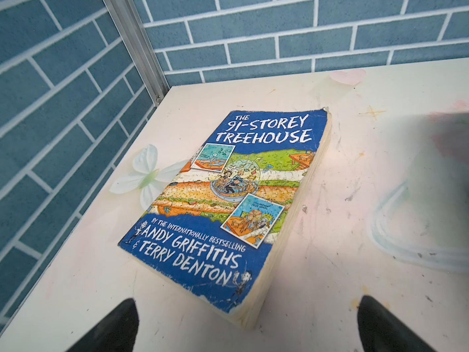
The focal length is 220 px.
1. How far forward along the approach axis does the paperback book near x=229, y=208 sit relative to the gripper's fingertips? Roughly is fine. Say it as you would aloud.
ten centimetres
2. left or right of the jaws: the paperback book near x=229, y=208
left
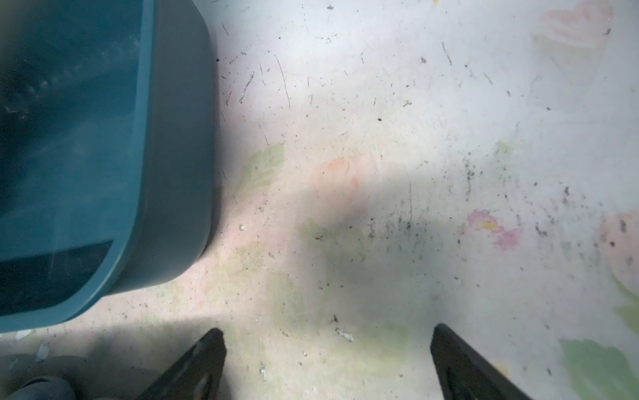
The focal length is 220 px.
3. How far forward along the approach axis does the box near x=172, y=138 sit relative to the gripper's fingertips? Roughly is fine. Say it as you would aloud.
six centimetres
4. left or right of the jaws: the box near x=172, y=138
left
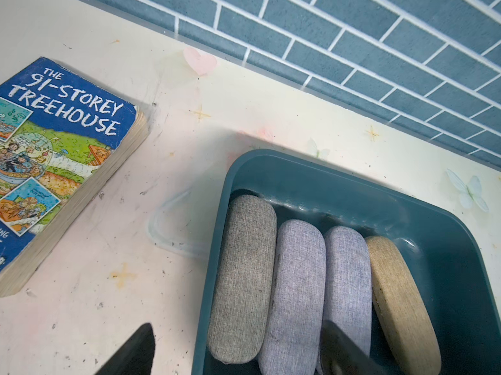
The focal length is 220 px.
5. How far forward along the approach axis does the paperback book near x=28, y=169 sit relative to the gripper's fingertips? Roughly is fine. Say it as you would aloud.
thirteen centimetres
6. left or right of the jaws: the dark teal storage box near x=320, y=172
right
